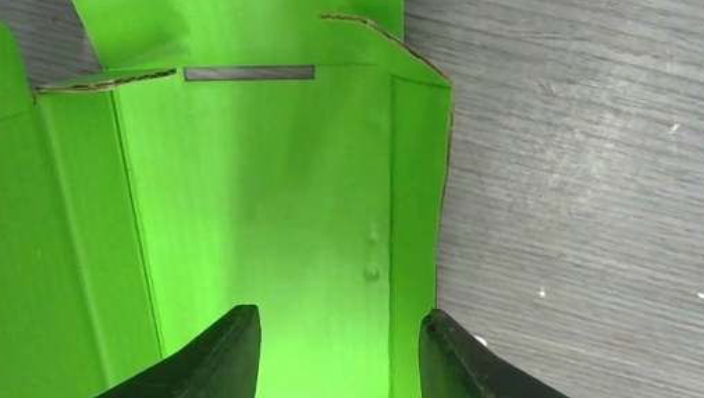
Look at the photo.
What's the camera depth reading for the surface at (245, 142)?

16.6 cm, roughly.

Q: distance between the surface at (66, 127) and the surface at (598, 247)?

They're about 14.3 cm apart.

Which is closer: the surface at (66, 127), the surface at (598, 247)?

The surface at (66, 127), by the look of it.

